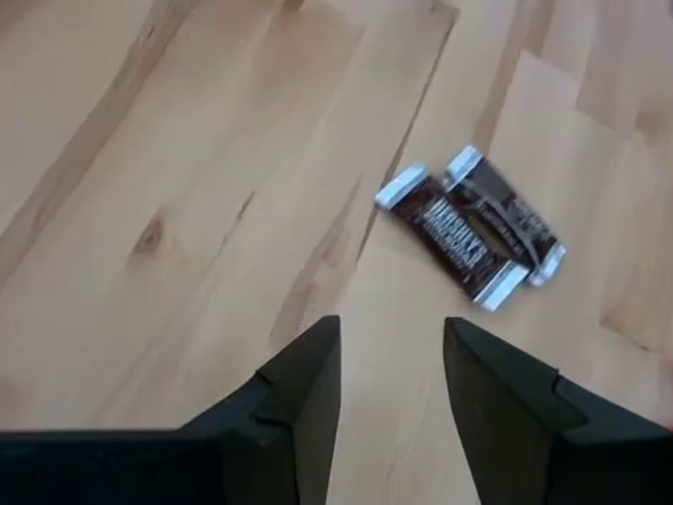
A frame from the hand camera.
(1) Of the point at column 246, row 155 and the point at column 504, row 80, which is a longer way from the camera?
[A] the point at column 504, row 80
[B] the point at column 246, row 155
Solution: [A]
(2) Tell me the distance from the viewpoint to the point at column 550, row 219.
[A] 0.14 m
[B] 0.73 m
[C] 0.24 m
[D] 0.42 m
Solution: [C]
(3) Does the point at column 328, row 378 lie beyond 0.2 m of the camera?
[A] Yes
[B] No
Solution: [B]
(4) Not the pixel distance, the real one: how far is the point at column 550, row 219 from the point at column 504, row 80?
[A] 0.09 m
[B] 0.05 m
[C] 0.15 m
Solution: [A]
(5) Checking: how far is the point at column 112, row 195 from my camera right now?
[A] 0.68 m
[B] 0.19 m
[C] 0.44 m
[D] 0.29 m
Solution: [B]
